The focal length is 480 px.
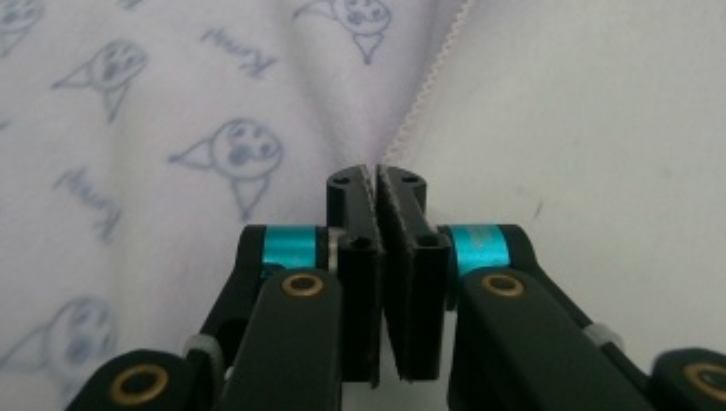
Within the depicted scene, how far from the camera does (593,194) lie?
119 millimetres

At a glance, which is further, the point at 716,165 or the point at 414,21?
the point at 414,21

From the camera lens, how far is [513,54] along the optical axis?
140 mm

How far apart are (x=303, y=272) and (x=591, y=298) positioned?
0.222 ft

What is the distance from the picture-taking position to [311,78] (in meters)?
0.137

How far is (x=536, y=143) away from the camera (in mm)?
126

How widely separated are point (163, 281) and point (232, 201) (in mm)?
24

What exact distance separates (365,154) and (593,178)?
0.182ft

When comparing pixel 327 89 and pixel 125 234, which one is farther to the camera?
pixel 327 89

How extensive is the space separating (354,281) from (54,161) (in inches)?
3.85

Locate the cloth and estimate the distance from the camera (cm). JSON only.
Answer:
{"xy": [129, 92], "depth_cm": 14.2}

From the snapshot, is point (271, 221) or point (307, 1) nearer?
point (271, 221)

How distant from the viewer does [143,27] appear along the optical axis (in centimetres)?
15.6

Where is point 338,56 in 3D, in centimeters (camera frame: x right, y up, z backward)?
(-0.7, 4.4, -14.1)

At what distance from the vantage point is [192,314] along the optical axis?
96mm

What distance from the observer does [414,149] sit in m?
0.117

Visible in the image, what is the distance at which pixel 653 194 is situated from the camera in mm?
119

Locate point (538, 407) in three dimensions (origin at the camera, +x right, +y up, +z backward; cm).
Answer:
(1.8, -2.1, -5.3)

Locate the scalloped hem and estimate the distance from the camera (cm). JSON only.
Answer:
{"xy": [442, 54], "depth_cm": 13.6}
